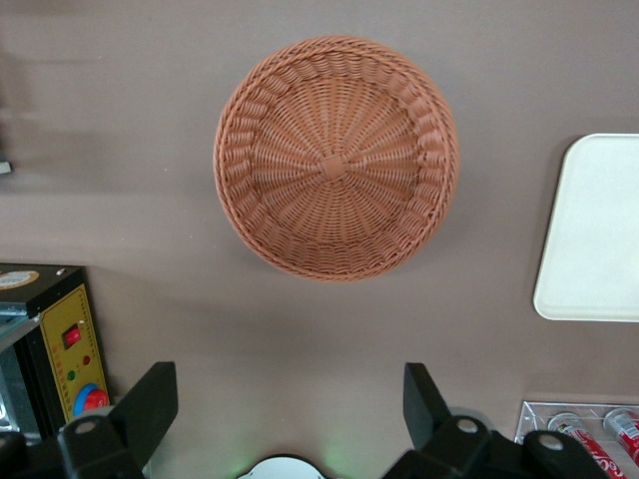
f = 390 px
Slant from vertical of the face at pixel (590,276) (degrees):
90
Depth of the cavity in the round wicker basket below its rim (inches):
1.7
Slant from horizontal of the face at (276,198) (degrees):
3
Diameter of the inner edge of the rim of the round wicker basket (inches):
10.8
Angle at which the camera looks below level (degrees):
71
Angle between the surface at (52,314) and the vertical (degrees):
1
